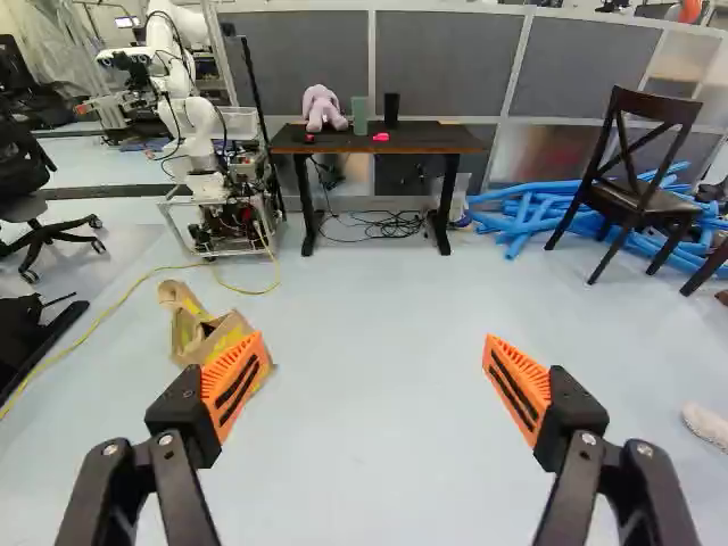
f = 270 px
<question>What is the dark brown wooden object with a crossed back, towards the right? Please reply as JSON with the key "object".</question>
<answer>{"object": "chair"}</answer>
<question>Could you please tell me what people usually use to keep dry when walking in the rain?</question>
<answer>An umbrella or raincoat</answer>
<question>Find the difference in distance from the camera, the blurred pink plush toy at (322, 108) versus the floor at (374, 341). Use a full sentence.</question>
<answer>The depth gap between the floor at (374, 341) and the farther blurred pink plush toy at (322, 108) is 0.20 meters.</answer>
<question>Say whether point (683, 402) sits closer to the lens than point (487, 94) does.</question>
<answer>Yes.</answer>
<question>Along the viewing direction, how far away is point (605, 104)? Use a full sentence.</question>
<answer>From the viewpoint of this photo, point (605, 104) is 1.65 meters away.</answer>
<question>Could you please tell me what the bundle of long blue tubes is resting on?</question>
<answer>The blue tubes are lying on the floor.</answer>
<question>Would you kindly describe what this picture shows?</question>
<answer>It shows a workshop or lab-like room with a pale floor, a white robot arm, furniture and assorted items, seen past two orange-tipped gripper fingers.</answer>
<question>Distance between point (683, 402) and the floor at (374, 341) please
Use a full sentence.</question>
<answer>The 3D distance between point (683, 402) and the floor at (374, 341) comes to 1.23 meters.</answer>
